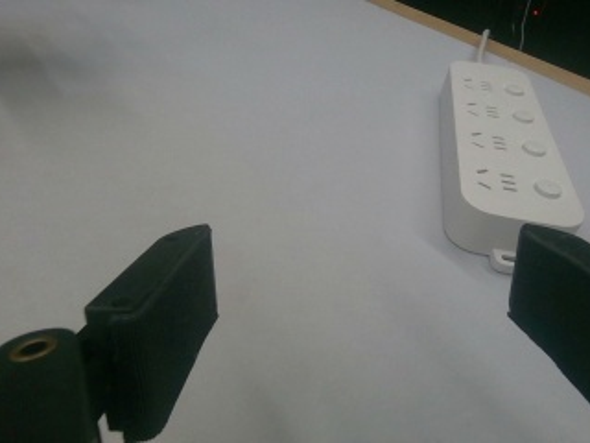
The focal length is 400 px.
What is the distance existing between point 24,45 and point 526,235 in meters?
0.453

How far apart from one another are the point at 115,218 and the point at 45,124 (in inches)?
4.73

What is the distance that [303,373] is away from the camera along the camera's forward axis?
17.0 centimetres

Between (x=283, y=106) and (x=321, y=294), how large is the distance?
0.186 metres

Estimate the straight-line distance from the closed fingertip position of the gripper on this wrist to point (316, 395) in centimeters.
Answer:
8.2

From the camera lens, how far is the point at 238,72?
0.368 m

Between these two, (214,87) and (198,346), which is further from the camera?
(214,87)

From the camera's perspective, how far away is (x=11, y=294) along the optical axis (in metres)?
0.192

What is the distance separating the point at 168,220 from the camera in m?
0.231

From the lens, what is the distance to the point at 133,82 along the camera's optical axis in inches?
13.60

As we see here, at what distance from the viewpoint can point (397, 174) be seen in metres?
0.271

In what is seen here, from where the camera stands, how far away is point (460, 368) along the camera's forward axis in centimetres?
17.3

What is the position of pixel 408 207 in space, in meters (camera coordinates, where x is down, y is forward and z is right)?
(-0.009, 0.247, 0.071)

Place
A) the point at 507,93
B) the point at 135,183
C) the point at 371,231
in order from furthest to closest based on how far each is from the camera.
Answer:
1. the point at 507,93
2. the point at 135,183
3. the point at 371,231

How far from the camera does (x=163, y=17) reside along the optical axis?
455 millimetres

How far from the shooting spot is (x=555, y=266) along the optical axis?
0.265ft

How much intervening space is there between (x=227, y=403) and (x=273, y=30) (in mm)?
408

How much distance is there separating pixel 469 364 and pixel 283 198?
0.138 m

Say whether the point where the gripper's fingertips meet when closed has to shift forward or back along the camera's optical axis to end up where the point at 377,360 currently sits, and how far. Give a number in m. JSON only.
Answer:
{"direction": "forward", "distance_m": 0.063}

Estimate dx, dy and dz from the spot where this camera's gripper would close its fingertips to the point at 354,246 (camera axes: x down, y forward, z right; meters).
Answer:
(0.005, 0.111, 0.018)

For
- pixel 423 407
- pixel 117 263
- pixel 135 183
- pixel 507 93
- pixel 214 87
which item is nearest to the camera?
pixel 423 407

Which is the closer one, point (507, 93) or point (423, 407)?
point (423, 407)

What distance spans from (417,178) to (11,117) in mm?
291

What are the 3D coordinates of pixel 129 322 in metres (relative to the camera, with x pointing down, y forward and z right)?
(0.016, 0.063, -0.026)

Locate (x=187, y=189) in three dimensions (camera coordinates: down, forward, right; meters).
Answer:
(-0.020, 0.251, -0.066)

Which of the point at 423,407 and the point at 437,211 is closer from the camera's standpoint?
the point at 423,407

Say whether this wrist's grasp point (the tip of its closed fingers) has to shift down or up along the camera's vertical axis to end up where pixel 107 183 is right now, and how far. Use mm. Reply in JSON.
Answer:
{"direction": "up", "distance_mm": 32}
